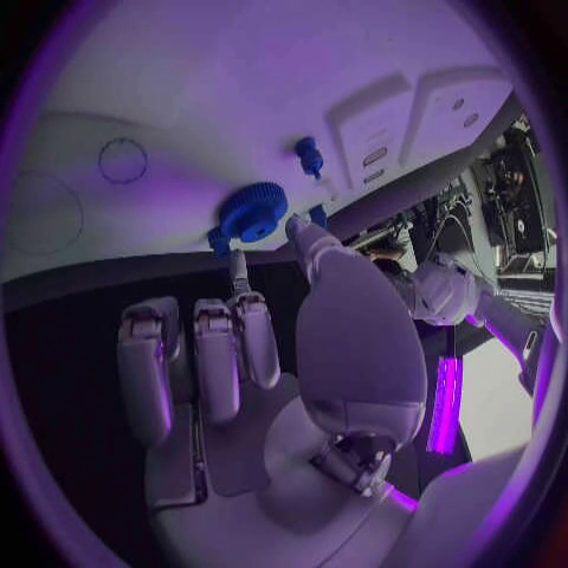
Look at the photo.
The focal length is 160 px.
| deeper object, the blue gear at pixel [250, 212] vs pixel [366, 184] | pixel [366, 184] |
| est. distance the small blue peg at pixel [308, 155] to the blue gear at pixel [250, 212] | 0.055 m |
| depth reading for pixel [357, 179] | 0.136 m |
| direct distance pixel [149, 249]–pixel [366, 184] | 0.226 m |
